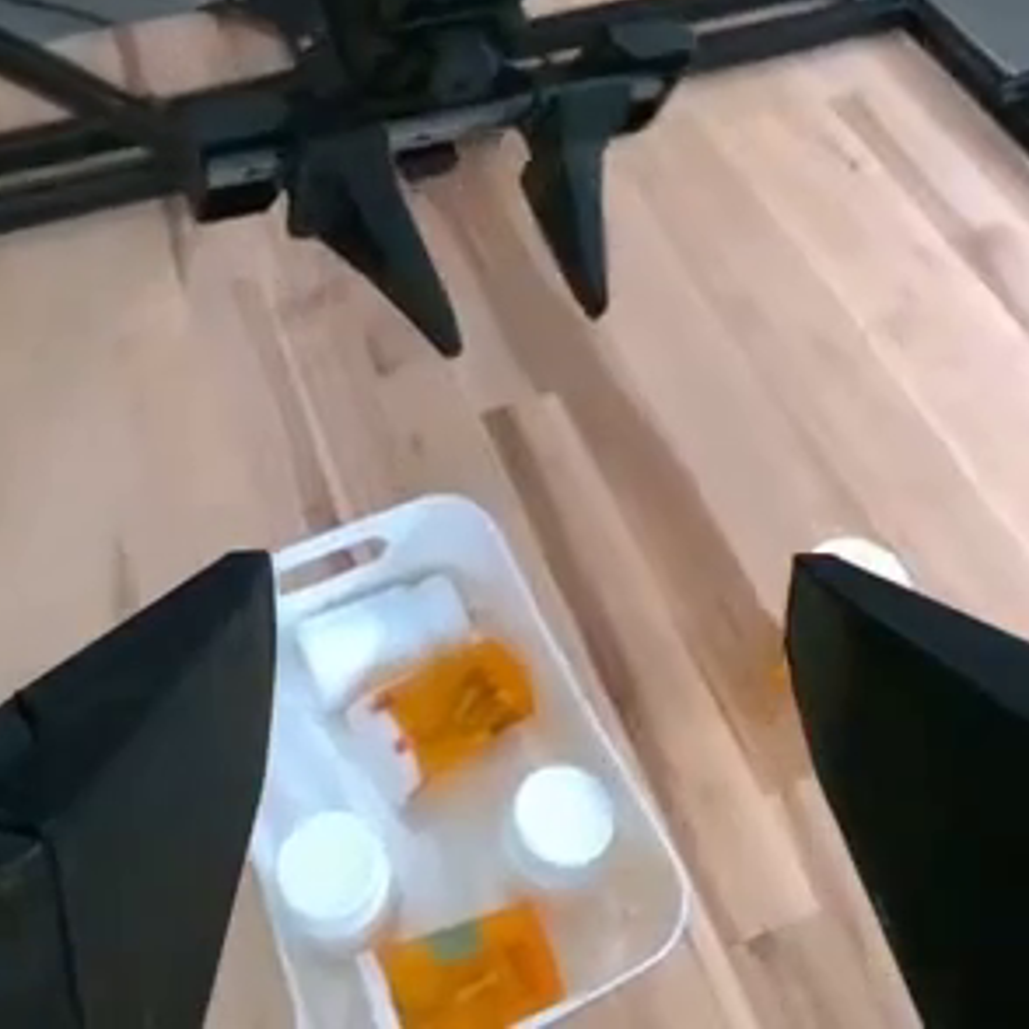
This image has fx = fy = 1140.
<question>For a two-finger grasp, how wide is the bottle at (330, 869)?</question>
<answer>4.3 centimeters.</answer>
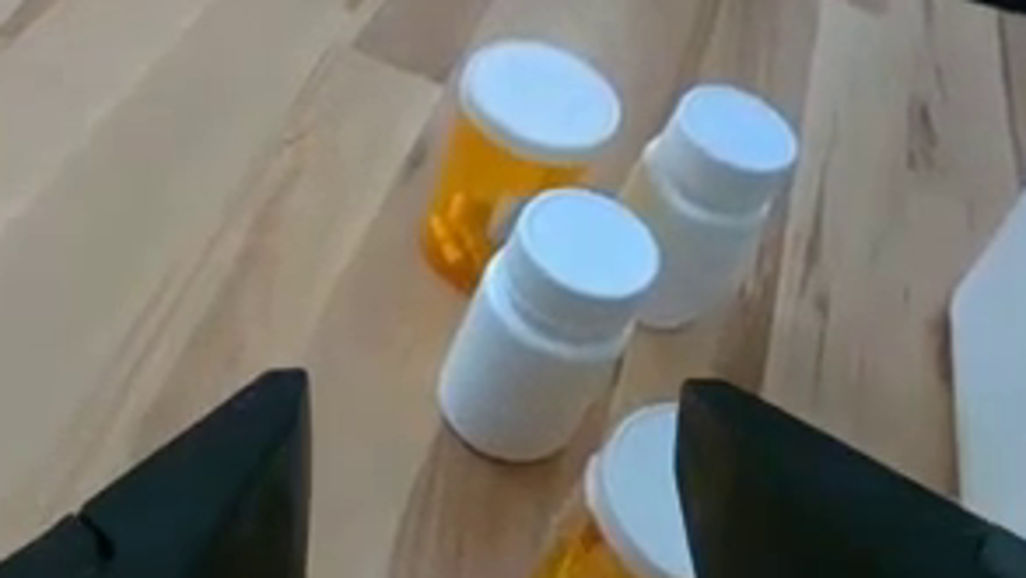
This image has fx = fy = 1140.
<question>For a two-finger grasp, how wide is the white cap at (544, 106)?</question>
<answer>4.5 centimeters.</answer>
